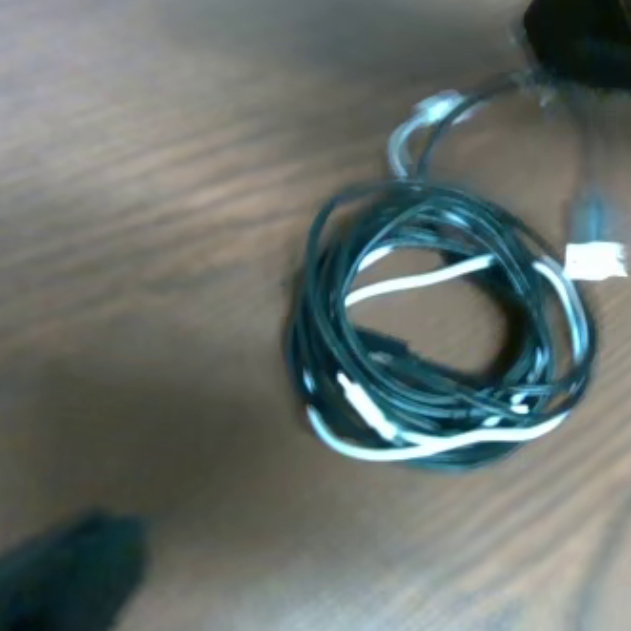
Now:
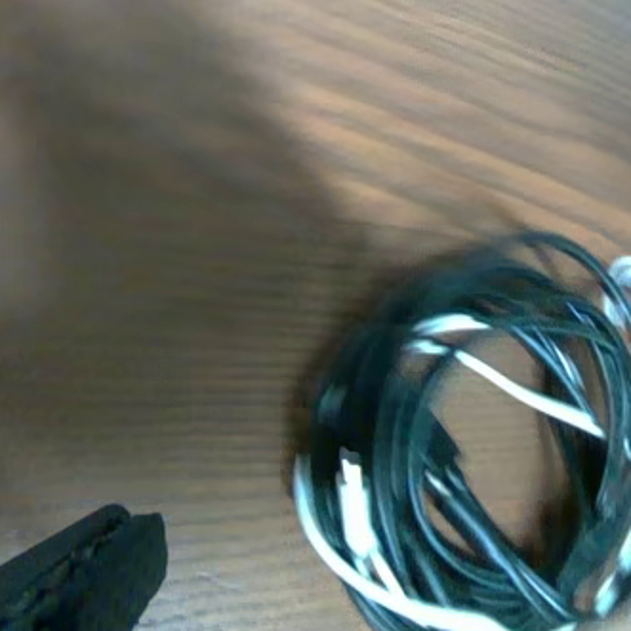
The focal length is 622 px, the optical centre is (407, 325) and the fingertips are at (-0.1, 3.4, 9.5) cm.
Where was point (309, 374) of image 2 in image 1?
[283, 366]
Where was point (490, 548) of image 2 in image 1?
[462, 396]
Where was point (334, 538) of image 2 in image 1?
[372, 441]
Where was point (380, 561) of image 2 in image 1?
[407, 434]
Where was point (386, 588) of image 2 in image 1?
[419, 445]
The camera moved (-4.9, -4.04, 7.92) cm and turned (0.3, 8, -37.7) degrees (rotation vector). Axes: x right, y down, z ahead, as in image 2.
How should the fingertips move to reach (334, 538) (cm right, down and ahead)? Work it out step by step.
Match in image 1: (372, 441)
Lens distortion: small
Without the rotation = (372, 441) rotated by (-0.3, -8, 37.7) degrees = (223, 372)
Parallax in y = 372 - 538 = -166 px
Pixels from centre = 372 - 325 = 47 px
Depth = (focal length * move down - pixels from centre * move ahead) / parallax = (622 * (-4.04) - 47 * 7.92) / (-166) = (-2512.88 - 372.24) / (-166) = -2885.12 / (-166) = 17.4 cm
Right of the camera = (x - centre x) * depth / focal length = (334 - 407) * 17.4 / 622 = -2.0 cm
Down from the camera = (y - centre y) * depth / focal length = (538 - 325) * 17.4 / 622 = 6.0 cm
Offset = (right, down, depth) - fingertips = (-2.0, 6.0, 17.4) - (-0.1, 3.4, 9.5) = (-1.9, 2.6, 7.9) cm
Between the fingers? no
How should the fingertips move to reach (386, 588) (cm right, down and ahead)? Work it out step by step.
Match in image 1: (419, 445)
Lens distortion: small
Without the rotation = (419, 445) rotated by (-0.3, -8, 37.7) degrees = (259, 404)
Parallax in y = 404 - 588 = -184 px
Pixels from centre = 404 - 325 = 79 px
Depth = (focal length * move down - pixels from centre * move ahead) / parallax = (622 * (-4.04) - 79 * 7.92) / (-184) = (-2512.88 - 625.68) / (-184) = -3138.56 / (-184) = 17.1 cm
Right of the camera = (x - centre x) * depth / focal length = (386 - 407) * 17.1 / 622 = -0.6 cm
Down from the camera = (y - centre y) * depth / focal length = (588 - 325) * 17.1 / 622 = 7.2 cm
Offset = (right, down, depth) - fingertips = (-0.6, 7.2, 17.1) - (-0.1, 3.4, 9.5) = (-0.5, 3.8, 7.6) cm
Between the fingers? no
